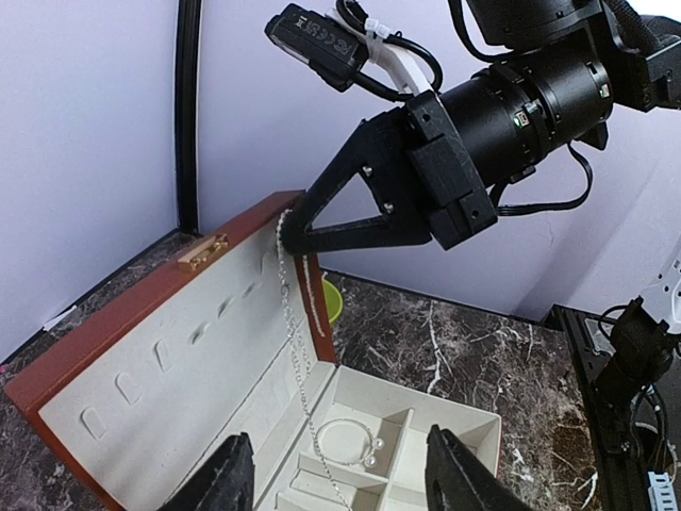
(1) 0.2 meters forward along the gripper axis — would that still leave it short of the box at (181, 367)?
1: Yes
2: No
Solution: 2
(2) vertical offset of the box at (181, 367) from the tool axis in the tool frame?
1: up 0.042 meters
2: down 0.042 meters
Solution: 2
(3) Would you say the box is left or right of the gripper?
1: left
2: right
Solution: 1
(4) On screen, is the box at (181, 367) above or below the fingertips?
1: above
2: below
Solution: 1
